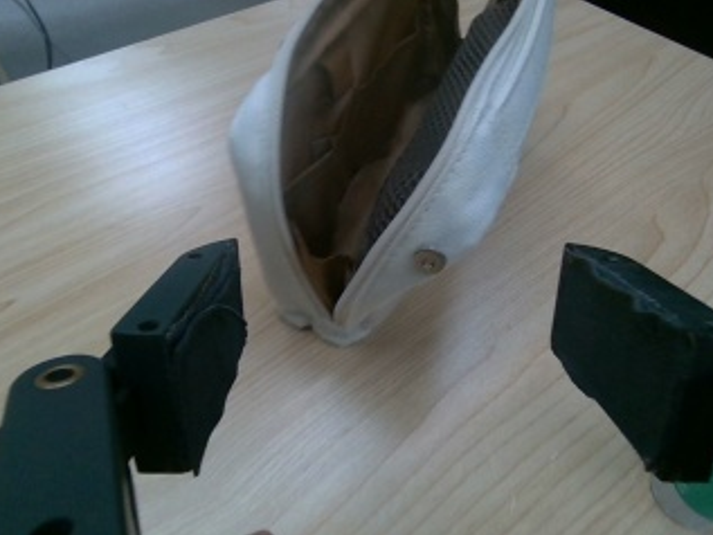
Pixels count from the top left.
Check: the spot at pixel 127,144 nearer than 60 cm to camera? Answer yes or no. Yes.
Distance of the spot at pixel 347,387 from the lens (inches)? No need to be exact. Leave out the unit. 8
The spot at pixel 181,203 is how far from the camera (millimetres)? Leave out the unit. 267
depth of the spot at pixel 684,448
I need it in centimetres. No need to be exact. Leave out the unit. 7
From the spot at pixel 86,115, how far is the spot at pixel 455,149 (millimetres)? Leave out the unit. 271
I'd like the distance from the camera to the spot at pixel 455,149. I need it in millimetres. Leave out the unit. 144
